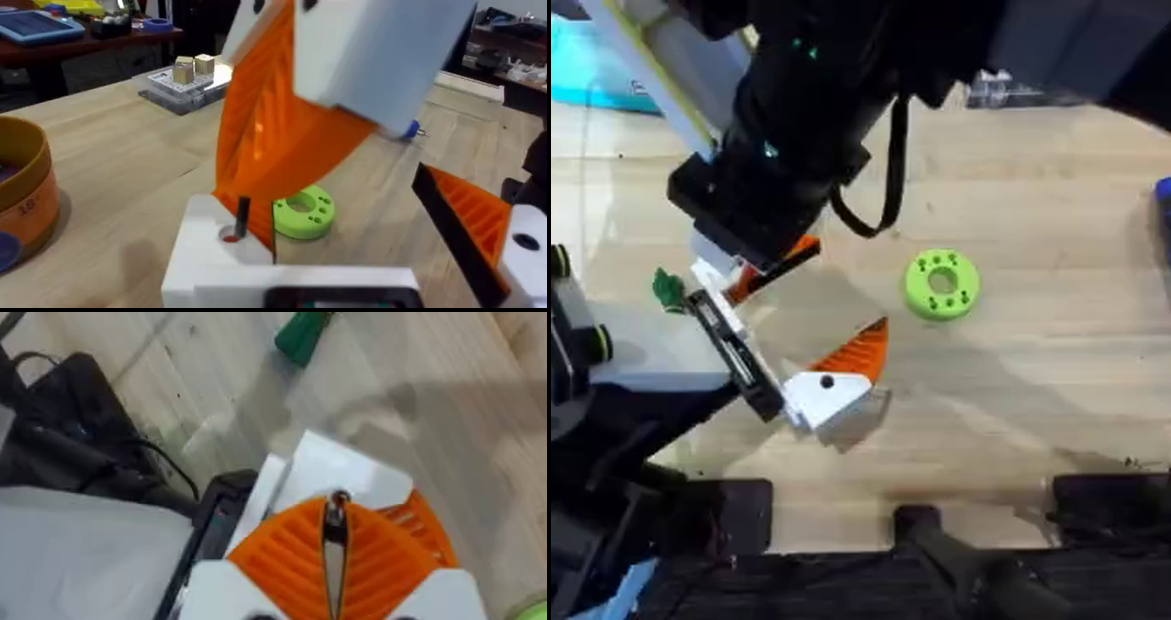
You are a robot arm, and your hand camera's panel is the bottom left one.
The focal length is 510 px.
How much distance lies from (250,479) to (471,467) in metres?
0.203

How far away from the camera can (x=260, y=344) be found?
1.336ft

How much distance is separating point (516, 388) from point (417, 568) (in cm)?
27.2

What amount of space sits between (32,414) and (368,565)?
1.351 ft

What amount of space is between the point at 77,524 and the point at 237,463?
0.739 ft

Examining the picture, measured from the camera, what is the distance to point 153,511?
0.230 m

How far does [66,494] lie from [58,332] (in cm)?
30.2

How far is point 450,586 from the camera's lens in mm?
124

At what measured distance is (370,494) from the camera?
209 mm

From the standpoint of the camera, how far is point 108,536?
0.698 feet

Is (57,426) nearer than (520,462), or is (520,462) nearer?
(520,462)

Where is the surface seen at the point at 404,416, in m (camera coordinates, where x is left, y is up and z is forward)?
(-0.100, 0.038, 0.380)

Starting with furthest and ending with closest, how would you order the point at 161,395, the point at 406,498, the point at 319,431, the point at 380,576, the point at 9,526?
the point at 161,395, the point at 319,431, the point at 406,498, the point at 9,526, the point at 380,576

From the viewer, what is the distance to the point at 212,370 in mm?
422

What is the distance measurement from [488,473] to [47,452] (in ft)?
0.956

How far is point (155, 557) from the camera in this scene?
22.9 centimetres

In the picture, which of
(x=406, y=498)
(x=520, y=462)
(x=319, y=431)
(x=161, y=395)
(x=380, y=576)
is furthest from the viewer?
(x=161, y=395)

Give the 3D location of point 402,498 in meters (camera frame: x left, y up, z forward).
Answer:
(-0.055, -0.014, 0.210)

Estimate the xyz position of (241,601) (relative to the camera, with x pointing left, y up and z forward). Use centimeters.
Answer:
(0.8, -3.4, 12.4)

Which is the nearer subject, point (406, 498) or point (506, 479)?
point (406, 498)

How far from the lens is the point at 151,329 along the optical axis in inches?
17.08

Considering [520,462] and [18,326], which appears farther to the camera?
[18,326]

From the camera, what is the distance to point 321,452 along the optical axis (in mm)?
212
